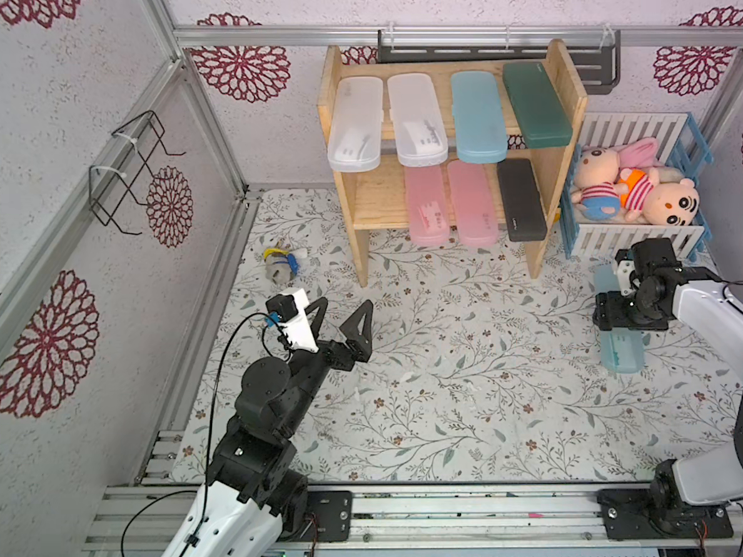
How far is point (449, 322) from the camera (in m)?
0.986
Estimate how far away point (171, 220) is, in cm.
97.7
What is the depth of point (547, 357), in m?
0.937
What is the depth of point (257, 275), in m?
1.061
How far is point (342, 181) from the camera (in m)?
0.788
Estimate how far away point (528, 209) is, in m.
0.887
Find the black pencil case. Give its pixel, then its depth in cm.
(523, 207), 89.6 cm
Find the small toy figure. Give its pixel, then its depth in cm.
(281, 267), 101.6 cm
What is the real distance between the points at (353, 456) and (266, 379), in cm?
34.8
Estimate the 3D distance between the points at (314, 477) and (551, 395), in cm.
45.0
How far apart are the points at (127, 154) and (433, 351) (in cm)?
65.7
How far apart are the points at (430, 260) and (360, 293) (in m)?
0.179
